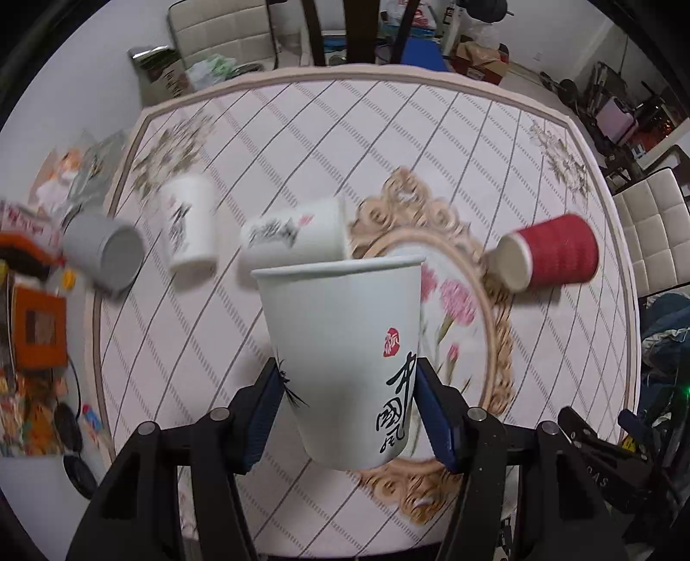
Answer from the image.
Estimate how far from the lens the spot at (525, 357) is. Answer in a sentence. From the lens, the spot at (525, 357) is about 25.5 cm away.
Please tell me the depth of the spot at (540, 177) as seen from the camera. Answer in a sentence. The spot at (540, 177) sits 30.1 cm from the camera.
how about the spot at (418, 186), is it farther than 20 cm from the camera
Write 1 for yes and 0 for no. 1
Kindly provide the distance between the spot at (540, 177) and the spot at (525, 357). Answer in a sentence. Measured point to point, the spot at (540, 177) and the spot at (525, 357) are 27.5 cm apart.
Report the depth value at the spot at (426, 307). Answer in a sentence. Measured from the camera, the spot at (426, 307) is 26.3 cm away.
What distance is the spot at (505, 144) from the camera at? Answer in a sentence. From the lens, the spot at (505, 144) is about 30.8 cm away.
